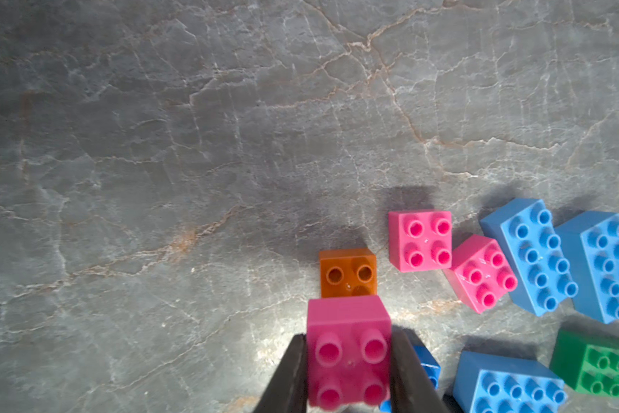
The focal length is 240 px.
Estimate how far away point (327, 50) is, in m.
0.14
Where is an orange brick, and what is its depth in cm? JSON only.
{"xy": [347, 265], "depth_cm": 13.2}
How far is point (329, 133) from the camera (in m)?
0.15
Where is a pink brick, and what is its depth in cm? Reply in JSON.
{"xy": [350, 323], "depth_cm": 8.4}
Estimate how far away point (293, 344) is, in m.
0.09
